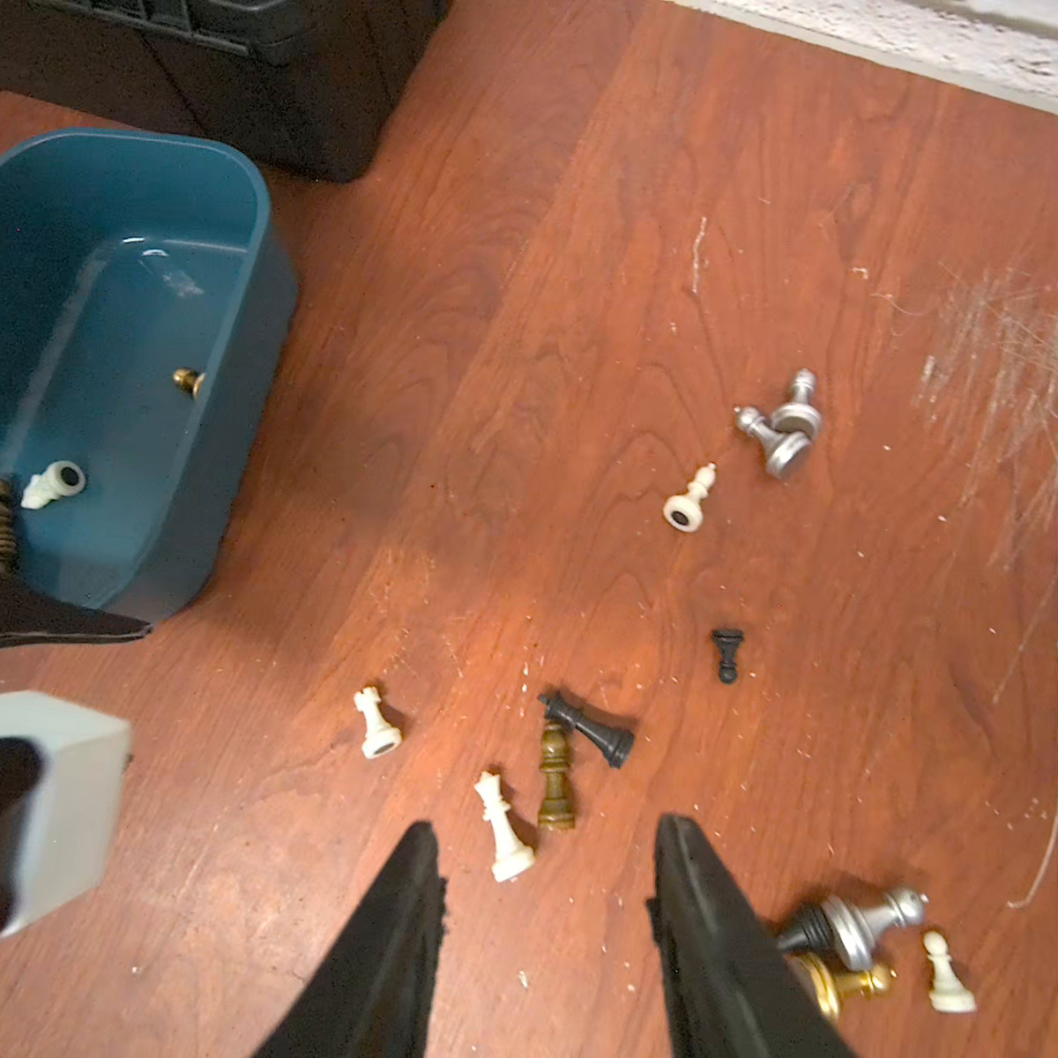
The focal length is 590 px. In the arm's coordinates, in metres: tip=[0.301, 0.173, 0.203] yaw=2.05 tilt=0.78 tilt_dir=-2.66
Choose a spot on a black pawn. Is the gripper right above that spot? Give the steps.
Black pawn: pixel (728, 655)
Going straight down, the gripper lands at: (563, 775)
Error right in the picture: about 0.079 m
Error up in the picture: about 0.050 m
Picture right, in the arm's axes = (cos(yaw), sin(yaw)) = (cos(2.05), sin(2.05)) = (-0.461, 0.887)
Picture up, in the arm's axes = (-sin(yaw), cos(yaw)) = (-0.887, -0.461)
Move = error right * picture right + error up * picture up = 0.079 * (-0.461, 0.887) + 0.050 * (-0.887, -0.461) = (-0.081, 0.047) m
Target = tip + move = (0.301, 0.173) + (-0.081, 0.047) = (0.220, 0.220) m
Distance to move = sqrt((-0.081)^2 + 0.047^2) = 0.094 m
Lined up (within 0.02 m)? 0.094 >= 0.02, so no
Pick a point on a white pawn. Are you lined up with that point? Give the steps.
White pawn: pixel (947, 971)
Going straight down, the gripper lands at: (563, 775)
Error right in the picture: about 0.159 m
Error up in the picture: about -0.069 m
Picture right, in the arm's axes = (cos(yaw), sin(yaw)) = (cos(2.05), sin(2.05)) = (-0.461, 0.887)
Picture up, in the arm's axes = (-sin(yaw), cos(yaw)) = (-0.887, -0.461)
Move = error right * picture right + error up * picture up = 0.159 * (-0.461, 0.887) + (-0.069) * (-0.887, -0.461) = (-0.012, 0.173) m
Target = tip + move = (0.301, 0.173) + (-0.012, 0.173) = (0.289, 0.346) m
Distance to move = sqrt((-0.012)^2 + 0.173^2) = 0.173 m
Lined up (within 0.02 m)? 0.173 >= 0.02, so no
